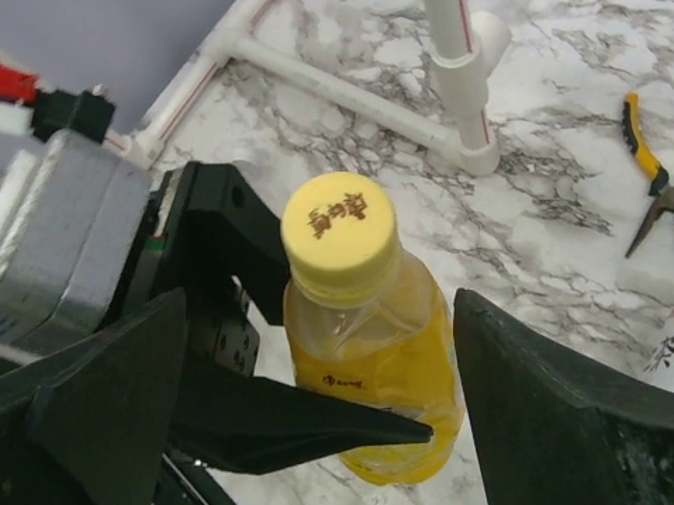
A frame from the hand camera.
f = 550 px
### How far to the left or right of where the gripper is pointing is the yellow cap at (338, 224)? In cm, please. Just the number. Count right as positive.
+0.6

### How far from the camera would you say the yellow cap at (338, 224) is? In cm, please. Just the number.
13.8

